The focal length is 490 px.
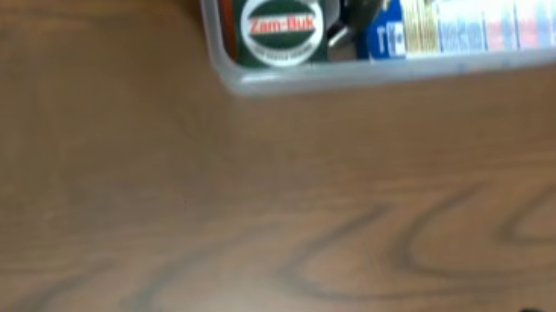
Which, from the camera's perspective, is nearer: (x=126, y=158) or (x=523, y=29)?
(x=126, y=158)

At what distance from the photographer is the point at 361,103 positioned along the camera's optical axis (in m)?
0.406

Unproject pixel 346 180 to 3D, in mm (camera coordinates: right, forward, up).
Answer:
(55, 398, -20)

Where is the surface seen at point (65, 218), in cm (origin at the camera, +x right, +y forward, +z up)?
(-15.8, 36.1, -4.7)

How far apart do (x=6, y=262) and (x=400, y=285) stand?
30.2 cm

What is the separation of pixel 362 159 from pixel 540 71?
7.10 inches

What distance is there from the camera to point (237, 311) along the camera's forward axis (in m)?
0.375

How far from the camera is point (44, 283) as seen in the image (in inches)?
13.95

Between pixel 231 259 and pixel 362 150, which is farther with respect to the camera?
pixel 362 150

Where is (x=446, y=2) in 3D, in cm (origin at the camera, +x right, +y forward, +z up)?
(13.2, 39.1, 12.0)

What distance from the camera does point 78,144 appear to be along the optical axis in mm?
367

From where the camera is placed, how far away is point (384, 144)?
1.332ft

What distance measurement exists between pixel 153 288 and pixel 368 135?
208 millimetres

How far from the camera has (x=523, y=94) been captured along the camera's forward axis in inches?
16.94

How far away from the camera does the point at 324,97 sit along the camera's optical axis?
0.401 metres

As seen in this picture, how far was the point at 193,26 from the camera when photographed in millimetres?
389

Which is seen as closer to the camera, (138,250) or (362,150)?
(138,250)

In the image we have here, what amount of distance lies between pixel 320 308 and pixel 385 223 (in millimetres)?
85

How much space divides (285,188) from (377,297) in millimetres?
115

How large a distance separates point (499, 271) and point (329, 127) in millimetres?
186

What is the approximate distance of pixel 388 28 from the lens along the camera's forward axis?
38.2 centimetres
